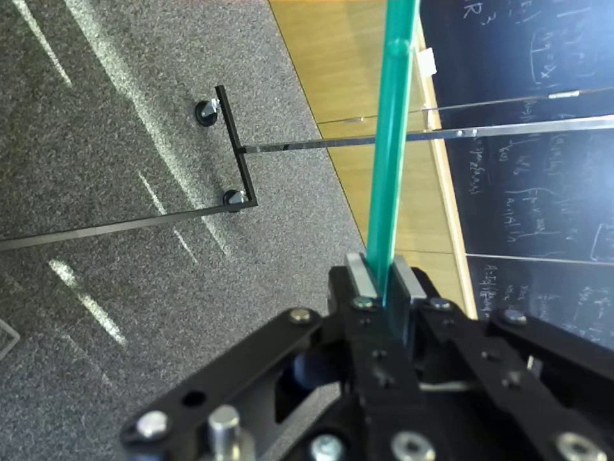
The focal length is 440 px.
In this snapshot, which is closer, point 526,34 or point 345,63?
point 526,34

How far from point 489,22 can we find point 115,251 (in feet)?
5.88

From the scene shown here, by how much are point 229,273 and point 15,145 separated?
100.2 cm

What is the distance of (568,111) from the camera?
6.644 feet

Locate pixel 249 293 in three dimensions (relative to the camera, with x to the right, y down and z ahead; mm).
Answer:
(-279, 303, 2092)

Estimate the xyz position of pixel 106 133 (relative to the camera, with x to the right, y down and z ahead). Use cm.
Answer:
(-65.7, -31.7, 140.6)

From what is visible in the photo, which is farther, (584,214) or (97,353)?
(584,214)

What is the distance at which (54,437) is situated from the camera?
1.29 m

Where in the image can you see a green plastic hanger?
(391, 160)

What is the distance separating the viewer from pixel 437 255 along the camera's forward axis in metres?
3.00

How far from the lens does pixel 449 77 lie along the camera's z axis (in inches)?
84.14

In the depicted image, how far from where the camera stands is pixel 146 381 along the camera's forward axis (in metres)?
1.59

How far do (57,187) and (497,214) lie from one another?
2.26 metres

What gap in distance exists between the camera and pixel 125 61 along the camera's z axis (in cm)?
146.0

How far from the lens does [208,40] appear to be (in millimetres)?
1796

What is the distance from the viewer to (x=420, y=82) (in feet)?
7.20

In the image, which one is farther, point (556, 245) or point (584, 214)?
point (556, 245)

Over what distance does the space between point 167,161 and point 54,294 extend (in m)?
0.62
